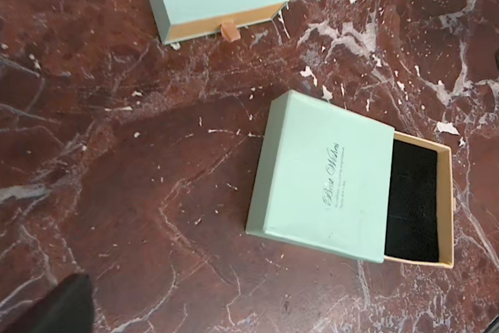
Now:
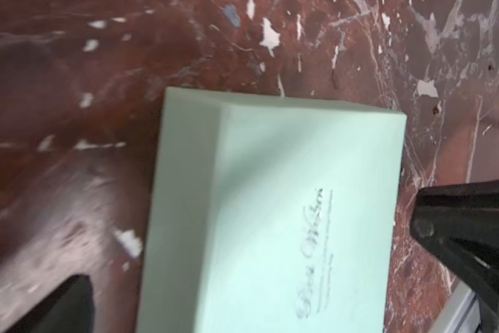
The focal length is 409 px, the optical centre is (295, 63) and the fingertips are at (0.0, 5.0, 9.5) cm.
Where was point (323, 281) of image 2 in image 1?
[339, 192]
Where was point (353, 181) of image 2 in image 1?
[357, 146]
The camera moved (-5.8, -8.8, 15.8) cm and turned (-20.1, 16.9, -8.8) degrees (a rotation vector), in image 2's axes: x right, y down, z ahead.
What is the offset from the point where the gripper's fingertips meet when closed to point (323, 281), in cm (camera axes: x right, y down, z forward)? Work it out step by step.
Match in image 1: (339, 192)
Lens distortion: small
Without the rotation = (339, 192) rotated by (20.1, -16.9, 8.8) degrees = (208, 41)
Disparity in y = 41 - 281 = -240 px
Pixels from centre = 41 - 63 = -22 px
Depth = (focal length * move down - pixels from centre * move ahead) / disparity = (409 * (-8.8) - (-22) * 15.8) / (-240) = (-3599.2 - (-347.6)) / (-240) = -3251.6 / (-240) = 13.5 cm
Right of the camera: about 0.9 cm
Down from the camera: about 6.7 cm
Offset = (right, down, depth) - fingertips = (0.9, 6.7, 13.5) - (0.0, 5.0, 9.5) = (0.9, 1.7, 4.0) cm
Is that point where the fingertips would close? no
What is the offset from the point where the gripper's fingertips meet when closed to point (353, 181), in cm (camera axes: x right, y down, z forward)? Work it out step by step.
Match in image 1: (357, 146)
Lens distortion: small
Without the rotation = (357, 146) rotated by (20.1, -16.9, 8.8) degrees = (232, 0)
Disparity in y = 0 - 181 = -181 px
Pixels from centre = 0 - 63 = -63 px
Depth = (focal length * move down - pixels from centre * move ahead) / disparity = (409 * (-8.8) - (-63) * 15.8) / (-181) = (-3599.2 - (-995.4)) / (-181) = -2603.8 / (-181) = 14.4 cm
Right of the camera: about 2.0 cm
Down from the camera: about 3.9 cm
Offset = (right, down, depth) - fingertips = (2.0, 3.9, 14.4) - (0.0, 5.0, 9.5) = (2.0, -1.1, 4.9) cm
Is that point where the fingertips would close? no
